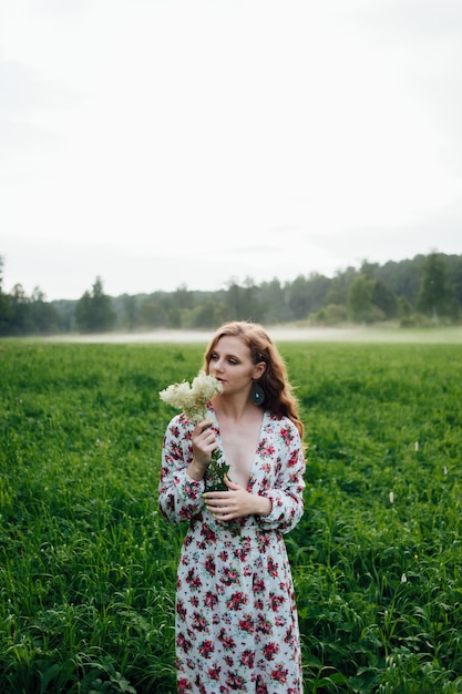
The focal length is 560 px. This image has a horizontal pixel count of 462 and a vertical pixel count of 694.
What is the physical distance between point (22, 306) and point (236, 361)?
14820 millimetres

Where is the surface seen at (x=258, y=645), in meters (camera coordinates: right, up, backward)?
(0.11, -1.20, -2.27)

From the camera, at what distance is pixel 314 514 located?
15.7 feet

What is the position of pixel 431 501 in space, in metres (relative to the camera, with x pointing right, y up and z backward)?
(1.90, -1.46, -5.34)

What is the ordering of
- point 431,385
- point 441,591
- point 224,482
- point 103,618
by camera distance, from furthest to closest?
point 431,385
point 441,591
point 103,618
point 224,482

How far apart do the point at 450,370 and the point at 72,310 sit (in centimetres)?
1465

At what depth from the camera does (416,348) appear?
845 inches

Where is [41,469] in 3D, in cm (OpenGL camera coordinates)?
(-188, -122, -562)

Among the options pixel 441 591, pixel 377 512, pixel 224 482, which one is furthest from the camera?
pixel 377 512

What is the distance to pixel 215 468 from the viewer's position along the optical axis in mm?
2166

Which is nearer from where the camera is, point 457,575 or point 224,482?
point 224,482

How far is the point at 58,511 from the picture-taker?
475cm

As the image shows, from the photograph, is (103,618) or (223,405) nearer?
(223,405)

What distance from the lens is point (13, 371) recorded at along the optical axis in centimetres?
1150

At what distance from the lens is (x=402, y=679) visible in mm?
2854

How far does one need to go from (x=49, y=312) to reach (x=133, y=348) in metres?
3.46

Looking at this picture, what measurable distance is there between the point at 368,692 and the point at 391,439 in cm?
484

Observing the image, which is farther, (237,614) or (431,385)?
(431,385)

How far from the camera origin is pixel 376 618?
354 cm

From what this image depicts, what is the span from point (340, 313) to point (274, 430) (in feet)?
113

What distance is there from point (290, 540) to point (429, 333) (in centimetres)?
2431

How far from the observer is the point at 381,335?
29688 mm

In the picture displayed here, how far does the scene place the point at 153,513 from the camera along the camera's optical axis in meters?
4.49
